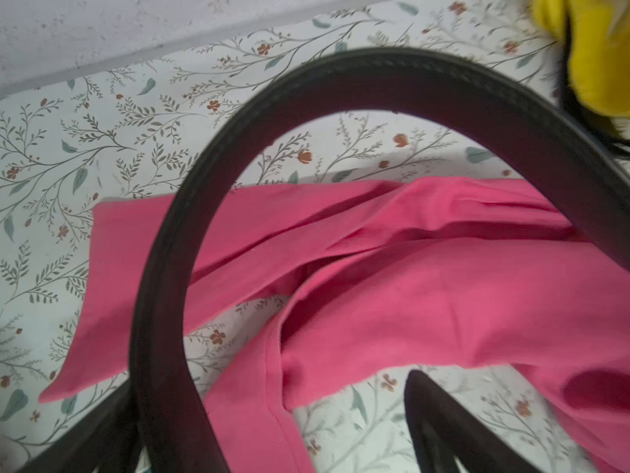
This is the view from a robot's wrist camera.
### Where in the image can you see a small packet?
I'd need a view that shows the small packet, and this one doesn't.

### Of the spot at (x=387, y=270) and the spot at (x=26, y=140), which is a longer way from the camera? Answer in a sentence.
Of the spot at (x=387, y=270) and the spot at (x=26, y=140), the more remote from the camera is the spot at (x=26, y=140).

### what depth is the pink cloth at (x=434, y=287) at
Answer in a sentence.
In this image, the depth of the pink cloth at (x=434, y=287) is roughly 21.3 centimetres.

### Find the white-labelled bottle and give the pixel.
I can't answer that: there isn't a white-labelled bottle in the photo.

